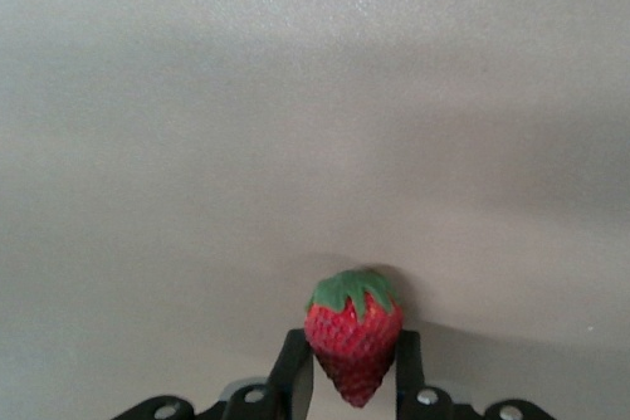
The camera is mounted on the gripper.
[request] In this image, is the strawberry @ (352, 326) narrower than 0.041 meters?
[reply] Yes
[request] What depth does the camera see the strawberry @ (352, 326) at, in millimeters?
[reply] About 140 millimeters
